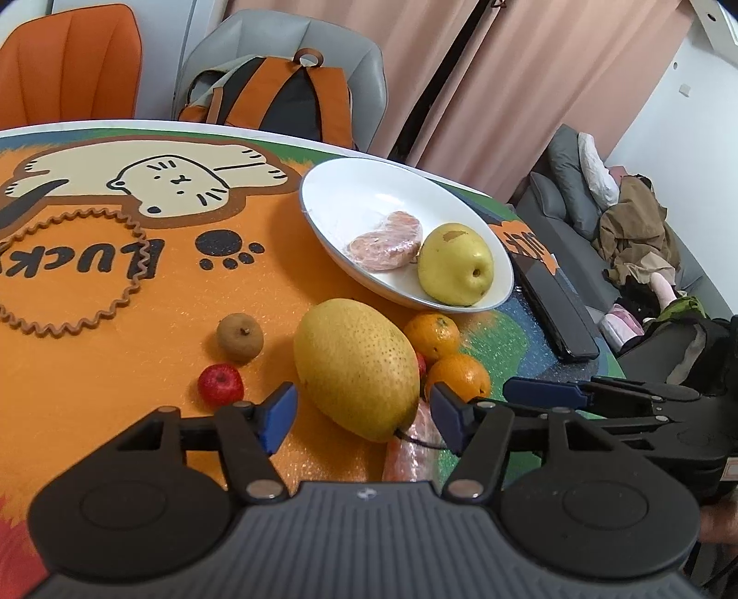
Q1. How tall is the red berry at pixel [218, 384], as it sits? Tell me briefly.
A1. I'd say 2.1 centimeters.

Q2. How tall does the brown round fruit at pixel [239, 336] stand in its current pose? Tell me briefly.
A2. I'd say 2.4 centimeters.

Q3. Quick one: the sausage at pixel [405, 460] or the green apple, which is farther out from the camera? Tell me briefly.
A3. I'd go with the green apple.

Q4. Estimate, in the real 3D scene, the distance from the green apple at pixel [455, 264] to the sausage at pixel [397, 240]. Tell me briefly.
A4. Estimated: 6.1 centimeters.

